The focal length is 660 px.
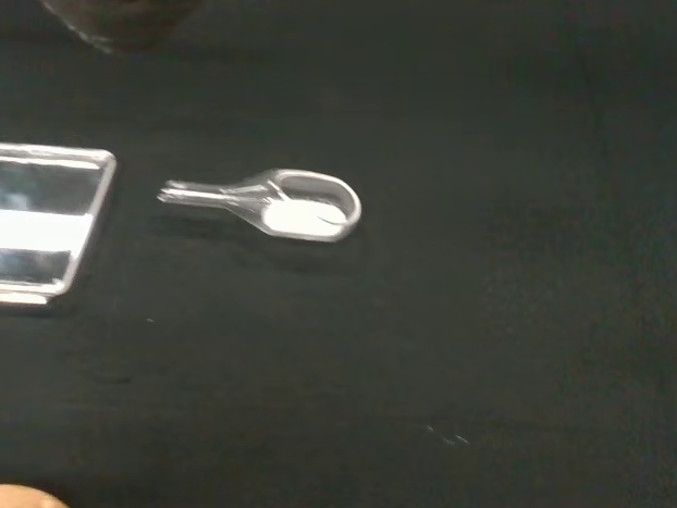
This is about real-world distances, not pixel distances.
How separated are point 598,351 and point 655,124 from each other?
0.589 feet

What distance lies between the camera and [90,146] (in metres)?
0.39

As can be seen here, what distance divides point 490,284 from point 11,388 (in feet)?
0.76

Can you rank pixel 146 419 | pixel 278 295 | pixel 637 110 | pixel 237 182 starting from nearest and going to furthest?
pixel 146 419 < pixel 278 295 < pixel 237 182 < pixel 637 110

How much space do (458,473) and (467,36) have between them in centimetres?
31.0

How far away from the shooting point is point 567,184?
389mm

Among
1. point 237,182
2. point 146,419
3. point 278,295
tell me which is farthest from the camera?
point 237,182

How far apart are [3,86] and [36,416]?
0.23 m

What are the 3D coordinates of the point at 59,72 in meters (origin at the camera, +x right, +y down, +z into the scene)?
(-0.176, -0.115, 0.425)

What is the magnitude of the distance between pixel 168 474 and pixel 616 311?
0.747ft

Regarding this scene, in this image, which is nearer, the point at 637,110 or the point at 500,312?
the point at 500,312

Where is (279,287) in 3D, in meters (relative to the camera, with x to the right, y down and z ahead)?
(-0.030, 0.017, 0.335)

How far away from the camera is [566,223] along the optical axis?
37.0 centimetres

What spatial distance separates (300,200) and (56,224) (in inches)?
5.08

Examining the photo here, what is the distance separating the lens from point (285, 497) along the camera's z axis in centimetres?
27.5

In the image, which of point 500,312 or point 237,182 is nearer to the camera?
point 500,312

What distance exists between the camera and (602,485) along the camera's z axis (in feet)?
0.93

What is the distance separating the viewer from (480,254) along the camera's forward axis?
0.35 meters

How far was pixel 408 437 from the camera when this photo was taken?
29.2 cm

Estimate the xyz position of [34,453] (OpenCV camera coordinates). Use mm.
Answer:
(-127, 84, 281)

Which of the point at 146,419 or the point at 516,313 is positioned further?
the point at 516,313

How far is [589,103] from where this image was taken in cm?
43.1

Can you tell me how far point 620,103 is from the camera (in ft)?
1.42
